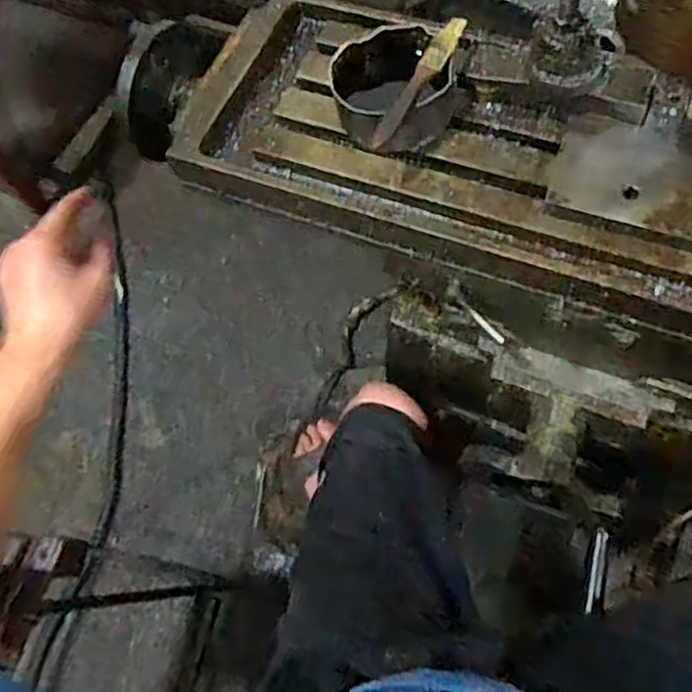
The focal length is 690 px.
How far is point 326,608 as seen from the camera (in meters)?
0.675

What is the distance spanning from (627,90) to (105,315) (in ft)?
4.037

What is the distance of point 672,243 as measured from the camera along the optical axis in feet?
1.716

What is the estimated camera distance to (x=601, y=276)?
541mm

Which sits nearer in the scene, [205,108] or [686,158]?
[686,158]

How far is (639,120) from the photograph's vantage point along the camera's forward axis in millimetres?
550

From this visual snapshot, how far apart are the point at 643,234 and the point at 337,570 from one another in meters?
0.404

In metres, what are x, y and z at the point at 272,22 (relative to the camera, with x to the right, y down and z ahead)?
(-0.077, -0.345, 0.678)

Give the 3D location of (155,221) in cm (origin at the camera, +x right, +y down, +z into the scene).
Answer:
(-43.2, -30.6, 158.4)

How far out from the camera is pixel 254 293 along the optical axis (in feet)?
5.250

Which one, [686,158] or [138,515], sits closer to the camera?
[686,158]

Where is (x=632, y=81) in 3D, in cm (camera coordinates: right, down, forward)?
(24.5, -22.7, 54.1)

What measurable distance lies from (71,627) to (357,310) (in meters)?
0.759

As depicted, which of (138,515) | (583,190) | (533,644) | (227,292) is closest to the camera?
(583,190)

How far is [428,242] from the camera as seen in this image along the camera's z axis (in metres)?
0.603

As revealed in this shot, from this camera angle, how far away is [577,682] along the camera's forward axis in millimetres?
613

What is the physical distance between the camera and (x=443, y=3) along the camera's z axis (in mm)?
687

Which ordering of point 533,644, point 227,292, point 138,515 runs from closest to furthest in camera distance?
point 533,644 → point 138,515 → point 227,292

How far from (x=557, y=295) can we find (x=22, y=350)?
1.351 feet

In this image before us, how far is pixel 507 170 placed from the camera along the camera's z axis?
1.904 feet

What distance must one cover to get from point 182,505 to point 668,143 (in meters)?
1.156

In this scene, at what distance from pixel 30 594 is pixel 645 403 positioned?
1.940ft
